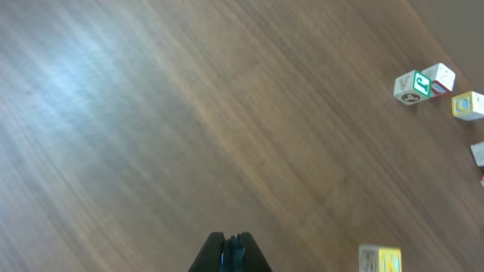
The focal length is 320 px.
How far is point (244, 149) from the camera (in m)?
0.324
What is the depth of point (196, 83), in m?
0.322
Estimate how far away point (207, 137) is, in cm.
31.3
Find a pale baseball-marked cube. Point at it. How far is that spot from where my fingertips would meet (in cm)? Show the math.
Where the fingertips would meet: at (231, 249), depth ≈ 9.5 cm
Pale baseball-marked cube: at (413, 84), depth ≈ 39.0 cm
Ahead = object depth - fingertip depth = 39.0 - 9.5 = 29.5 cm
Right of the fingertips ≈ 22.6 cm
Down from the fingertips ≈ -10.1 cm
Total distance = √(ahead² + right² + down²) = √(29.5² + 22.6² + (-10.1)²) = 38.5 cm
